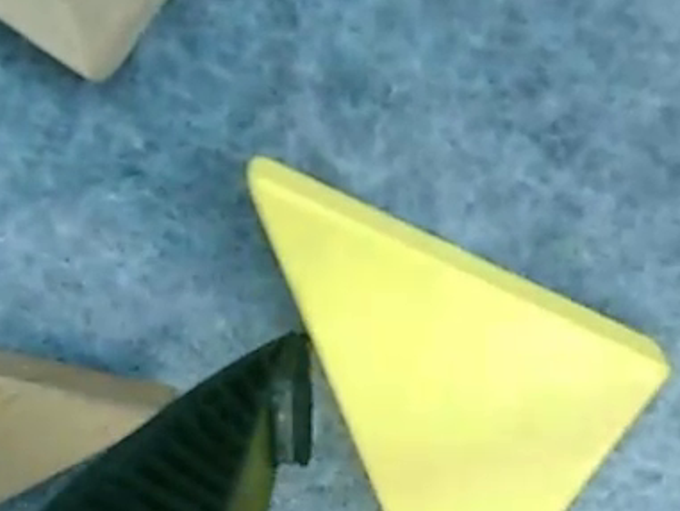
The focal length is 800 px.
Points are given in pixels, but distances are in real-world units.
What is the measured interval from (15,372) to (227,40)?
0.060 meters

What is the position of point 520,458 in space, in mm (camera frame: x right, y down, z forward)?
(27, 30, 121)

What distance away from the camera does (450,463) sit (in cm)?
12.2

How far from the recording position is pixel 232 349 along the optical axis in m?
0.129

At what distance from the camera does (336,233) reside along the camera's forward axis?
0.352ft

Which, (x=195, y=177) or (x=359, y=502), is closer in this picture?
(x=195, y=177)

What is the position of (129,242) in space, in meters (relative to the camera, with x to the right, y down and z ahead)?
(-0.032, -0.002, 0.122)

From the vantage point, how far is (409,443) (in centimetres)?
12.1

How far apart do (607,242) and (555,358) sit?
0.019 metres

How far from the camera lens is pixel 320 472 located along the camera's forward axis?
138 millimetres

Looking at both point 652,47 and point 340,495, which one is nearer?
point 652,47

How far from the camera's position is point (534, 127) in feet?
0.357

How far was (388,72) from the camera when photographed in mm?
107

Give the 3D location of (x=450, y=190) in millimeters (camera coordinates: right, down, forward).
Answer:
(16, -9, 114)

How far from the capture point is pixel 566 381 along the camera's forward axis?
4.52 inches

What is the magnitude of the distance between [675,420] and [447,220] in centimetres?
5.1

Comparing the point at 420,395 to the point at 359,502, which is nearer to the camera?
the point at 420,395

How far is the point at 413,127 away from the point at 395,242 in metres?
0.016

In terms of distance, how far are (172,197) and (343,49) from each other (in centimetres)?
3.4

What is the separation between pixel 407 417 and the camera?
4.69 inches

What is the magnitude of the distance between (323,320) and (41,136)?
0.157 ft
